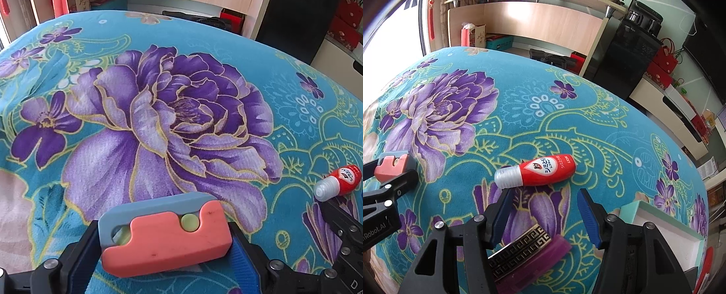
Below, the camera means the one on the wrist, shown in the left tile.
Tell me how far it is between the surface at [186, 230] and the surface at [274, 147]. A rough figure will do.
Roughly 11 centimetres.
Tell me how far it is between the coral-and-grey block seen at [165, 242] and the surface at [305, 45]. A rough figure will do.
Roughly 126 centimetres.
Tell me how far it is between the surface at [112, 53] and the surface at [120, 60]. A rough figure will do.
Roughly 2 centimetres.
